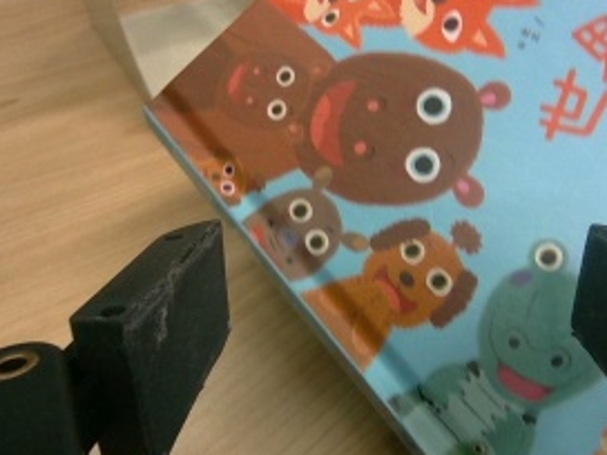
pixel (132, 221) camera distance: 21cm.
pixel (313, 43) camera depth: 16cm.
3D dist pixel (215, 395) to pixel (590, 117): 13cm.
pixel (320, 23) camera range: 16cm.
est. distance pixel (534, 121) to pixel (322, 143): 6cm.
